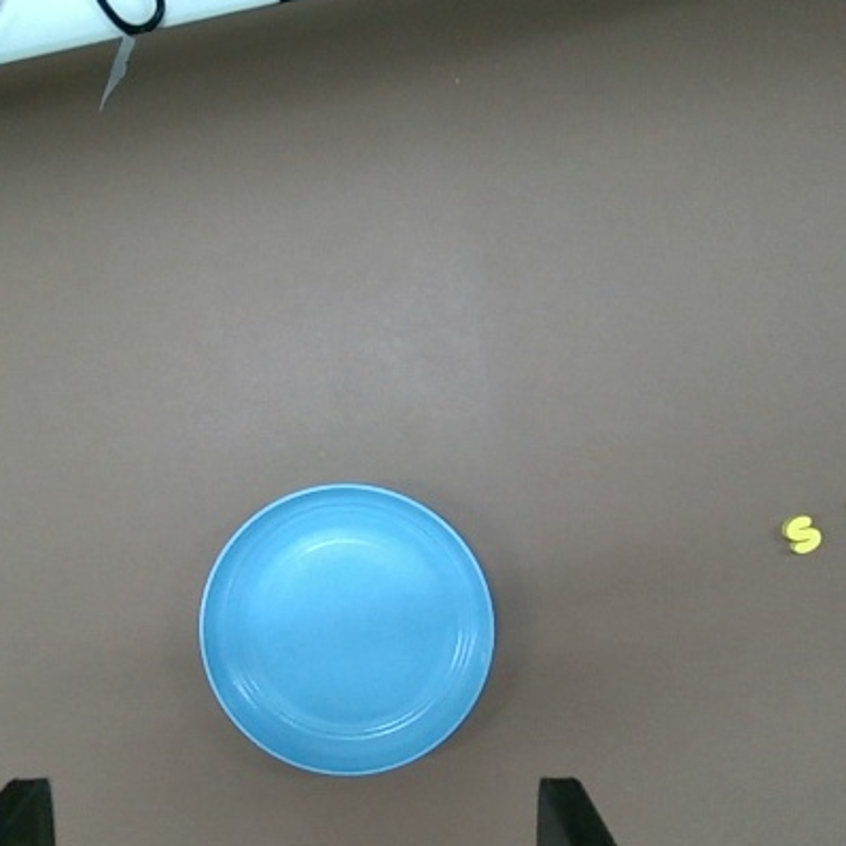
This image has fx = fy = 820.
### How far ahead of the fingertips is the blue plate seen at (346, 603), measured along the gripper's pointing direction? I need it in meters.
Approx. 0.403 meters.

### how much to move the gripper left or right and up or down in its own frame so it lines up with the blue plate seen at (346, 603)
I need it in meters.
0.007 meters to the right, 0.054 meters down.

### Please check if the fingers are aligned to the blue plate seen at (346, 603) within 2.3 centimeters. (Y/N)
N.

